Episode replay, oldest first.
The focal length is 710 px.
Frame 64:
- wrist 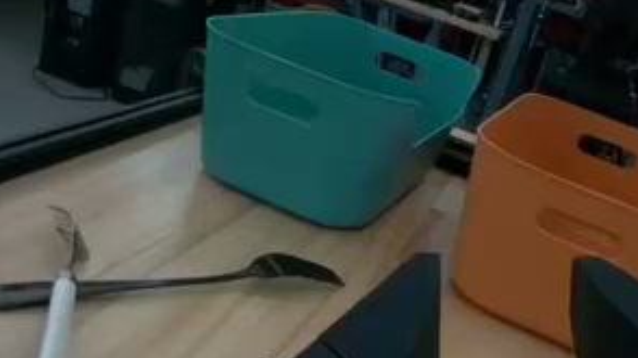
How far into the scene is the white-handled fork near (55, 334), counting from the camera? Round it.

0.36 m

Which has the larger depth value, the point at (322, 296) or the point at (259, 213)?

the point at (259, 213)

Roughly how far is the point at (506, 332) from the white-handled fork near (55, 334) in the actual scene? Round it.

0.28 m

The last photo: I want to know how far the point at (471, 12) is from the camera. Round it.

2.87 m

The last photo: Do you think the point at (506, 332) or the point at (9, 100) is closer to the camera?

the point at (506, 332)

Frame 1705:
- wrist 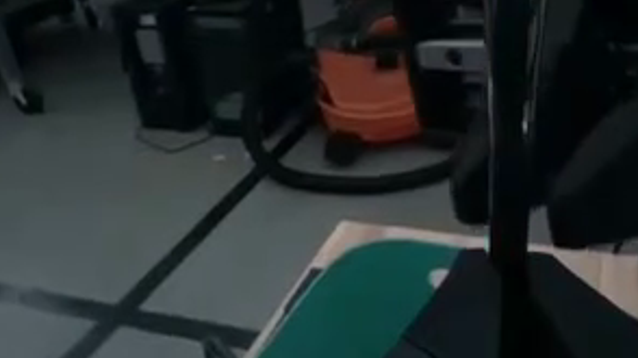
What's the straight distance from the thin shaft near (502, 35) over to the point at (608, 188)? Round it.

0.04 m

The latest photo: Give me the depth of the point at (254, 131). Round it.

2.78 m

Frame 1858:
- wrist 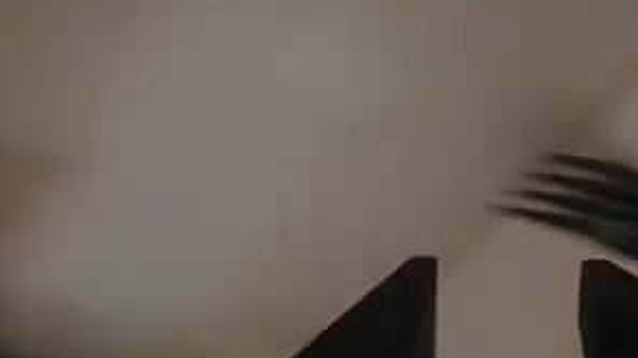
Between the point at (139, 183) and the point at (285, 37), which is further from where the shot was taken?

the point at (139, 183)

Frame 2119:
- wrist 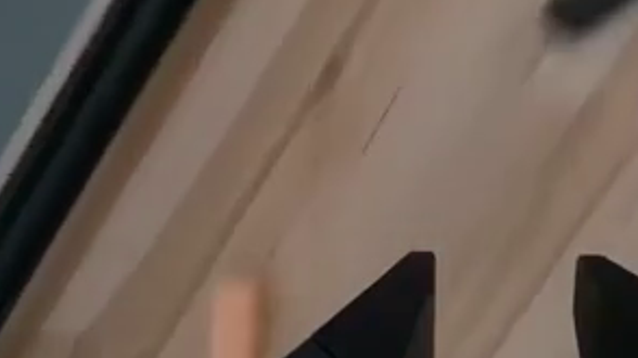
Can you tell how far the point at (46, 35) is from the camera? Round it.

1.33 m

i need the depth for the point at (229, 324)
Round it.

0.29 m

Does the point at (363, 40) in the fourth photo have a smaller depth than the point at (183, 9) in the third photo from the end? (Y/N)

Y

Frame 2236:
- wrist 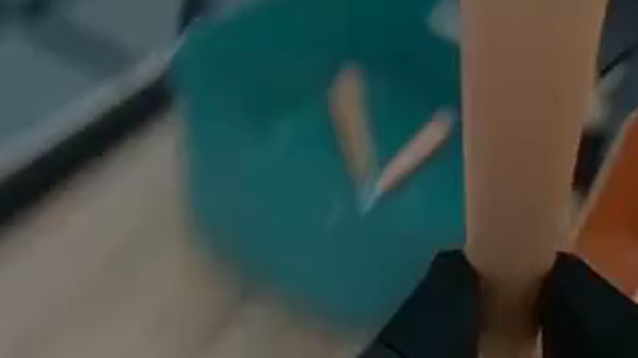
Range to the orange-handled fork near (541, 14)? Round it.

0.07 m

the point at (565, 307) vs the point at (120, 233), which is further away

the point at (120, 233)

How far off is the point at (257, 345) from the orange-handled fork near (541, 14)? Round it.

0.35 m

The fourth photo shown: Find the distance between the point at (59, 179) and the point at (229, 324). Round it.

0.09 m

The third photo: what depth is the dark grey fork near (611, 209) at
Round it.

0.17 m

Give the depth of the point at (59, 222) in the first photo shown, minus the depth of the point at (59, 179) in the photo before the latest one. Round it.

0.17 m

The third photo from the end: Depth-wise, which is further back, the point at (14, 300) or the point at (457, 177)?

the point at (14, 300)

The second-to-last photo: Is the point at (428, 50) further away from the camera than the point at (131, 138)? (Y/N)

N

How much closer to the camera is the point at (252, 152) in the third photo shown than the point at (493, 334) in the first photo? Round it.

0.30 m

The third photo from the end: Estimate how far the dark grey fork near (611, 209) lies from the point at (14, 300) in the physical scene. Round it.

0.16 m

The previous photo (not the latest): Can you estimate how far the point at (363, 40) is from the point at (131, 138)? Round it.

0.11 m

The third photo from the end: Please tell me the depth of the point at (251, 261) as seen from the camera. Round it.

0.19 m

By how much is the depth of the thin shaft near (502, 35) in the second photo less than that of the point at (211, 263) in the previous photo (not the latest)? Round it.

0.20 m

